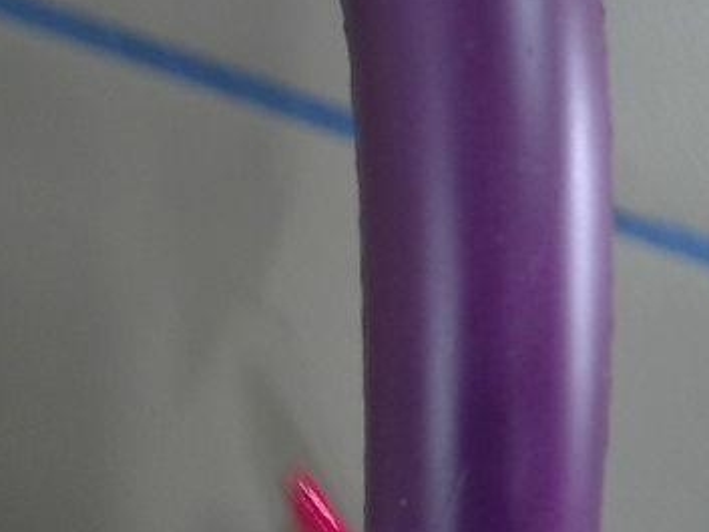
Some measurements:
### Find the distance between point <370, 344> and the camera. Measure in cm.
Depth: 12.5cm.

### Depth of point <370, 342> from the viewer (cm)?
Roughly 12.5cm.

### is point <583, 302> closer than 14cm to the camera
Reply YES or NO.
YES.

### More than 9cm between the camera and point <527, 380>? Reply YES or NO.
YES.

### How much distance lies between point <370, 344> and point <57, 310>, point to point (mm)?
That's roughly 205mm.

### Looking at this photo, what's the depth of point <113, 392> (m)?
Looks like 0.308m.

